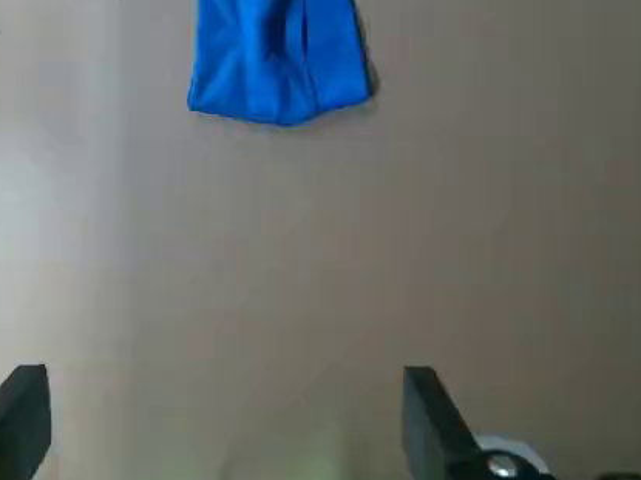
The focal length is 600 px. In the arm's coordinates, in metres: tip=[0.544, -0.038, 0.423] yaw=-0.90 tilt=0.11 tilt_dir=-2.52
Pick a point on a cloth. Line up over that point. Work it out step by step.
Cloth: pixel (280, 53)
Where the gripper would land: (257, 122)
Offset right in the picture: about 0.021 m
Offset up in the picture: about 0.062 m
Picture right, in the arm's axes = (cos(yaw), sin(yaw)) = (cos(-0.90), sin(-0.90)) = (0.622, -0.783)
Picture up, in the arm's axes = (-sin(yaw), cos(yaw)) = (0.783, 0.622)
Move = offset right * picture right + offset up * picture up = 0.021 * (0.622, -0.783) + 0.062 * (0.783, 0.622) = (0.062, 0.022) m
Goal = tip + move = (0.544, -0.038) + (0.062, 0.022) = (0.606, -0.016) m
Length of the move = sqrt(0.062^2 + 0.022^2) = 0.066 m
Lined up already (within 0.02 m)? 0.066 >= 0.02, so no
